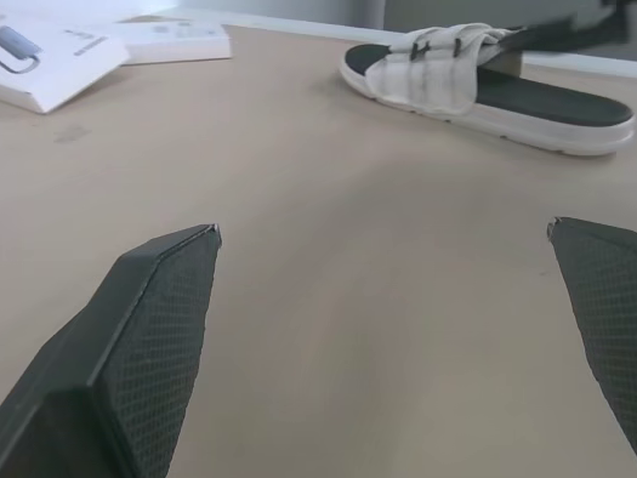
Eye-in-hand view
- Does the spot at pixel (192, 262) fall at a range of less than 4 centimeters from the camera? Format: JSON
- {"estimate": false}
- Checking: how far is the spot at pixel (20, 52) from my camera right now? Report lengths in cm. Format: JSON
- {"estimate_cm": 42.8}
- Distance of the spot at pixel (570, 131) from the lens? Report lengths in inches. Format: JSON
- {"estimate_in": 13.5}
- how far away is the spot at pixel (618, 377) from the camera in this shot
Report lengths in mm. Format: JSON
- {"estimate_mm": 76}
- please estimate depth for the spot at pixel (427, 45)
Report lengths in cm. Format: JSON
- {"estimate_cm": 39.1}
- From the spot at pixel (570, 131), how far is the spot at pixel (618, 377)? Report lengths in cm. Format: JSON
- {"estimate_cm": 32.0}
